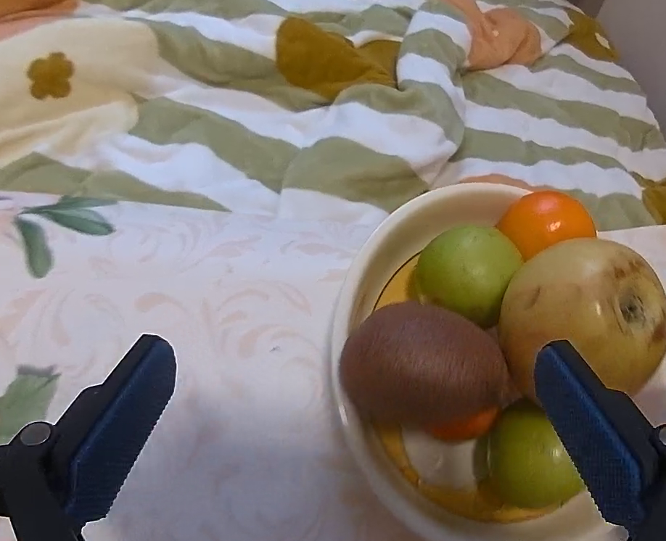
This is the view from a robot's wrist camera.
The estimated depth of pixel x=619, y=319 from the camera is 12.9 cm.
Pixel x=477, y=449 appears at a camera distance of 20.0 cm.
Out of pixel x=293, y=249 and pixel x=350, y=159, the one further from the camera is pixel x=350, y=159.
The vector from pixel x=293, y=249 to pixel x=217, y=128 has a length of 30.8 cm.
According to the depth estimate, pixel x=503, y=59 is 68.1 cm from the camera.
